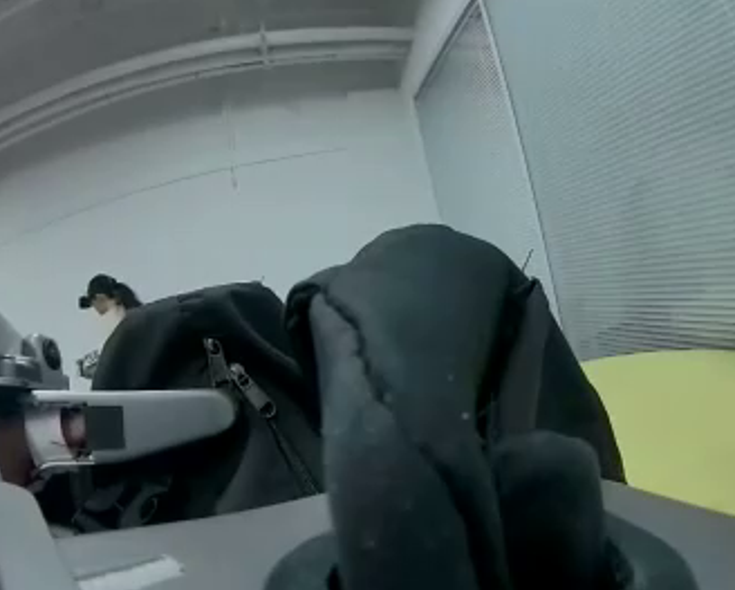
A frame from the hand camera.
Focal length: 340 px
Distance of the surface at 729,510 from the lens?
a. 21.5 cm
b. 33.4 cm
a
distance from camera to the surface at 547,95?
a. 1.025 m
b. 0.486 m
a
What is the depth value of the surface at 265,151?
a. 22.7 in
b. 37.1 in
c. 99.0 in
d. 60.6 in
c
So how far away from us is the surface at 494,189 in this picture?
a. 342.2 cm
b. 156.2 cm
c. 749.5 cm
b
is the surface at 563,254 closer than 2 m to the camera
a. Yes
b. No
a
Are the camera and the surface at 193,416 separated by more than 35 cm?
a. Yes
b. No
b
